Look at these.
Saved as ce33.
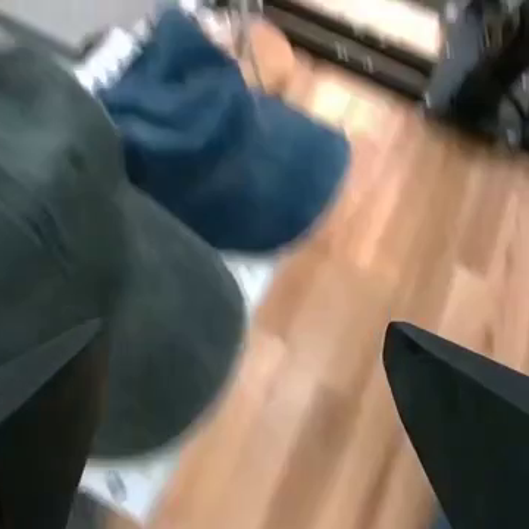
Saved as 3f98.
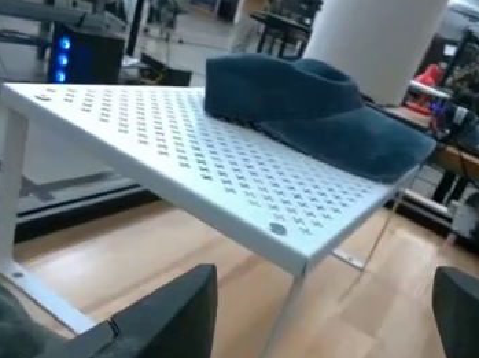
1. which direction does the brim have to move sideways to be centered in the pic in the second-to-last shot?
Right.
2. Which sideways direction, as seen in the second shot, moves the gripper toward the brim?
Right.
